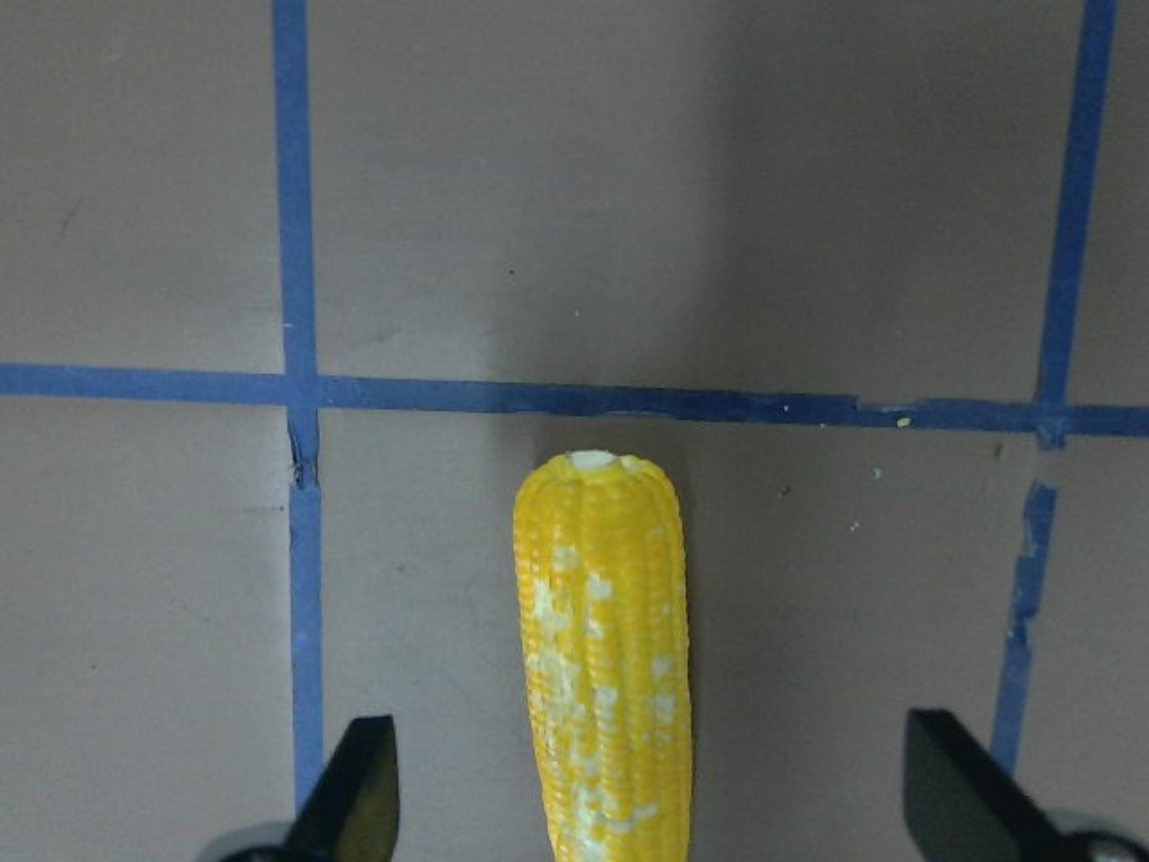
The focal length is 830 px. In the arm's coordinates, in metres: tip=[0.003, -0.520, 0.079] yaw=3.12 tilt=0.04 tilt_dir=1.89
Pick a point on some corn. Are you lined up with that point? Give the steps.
Corn: pixel (600, 561)
Spot straight below the gripper: (623, 609)
Offset right in the image: about -0.005 m
Offset up in the image: about 0.014 m
Image right, in the arm's axes = (cos(yaw), sin(yaw)) = (cos(3.12), sin(3.12)) = (-1.000, 0.022)
Image up, in the arm's axes = (-sin(yaw), cos(yaw)) = (-0.022, -1.000)
Move = offset right * image right + offset up * image up = -0.005 * (-1.000, 0.022) + 0.014 * (-0.022, -1.000) = (0.005, -0.014) m
Target = tip + move = (0.003, -0.520) + (0.005, -0.014) = (0.008, -0.534) m
Distance to move = sqrt(0.005^2 + (-0.014)^2) = 0.015 m
Lined up (within 0.02 m)? 0.015 < 0.02, so yes
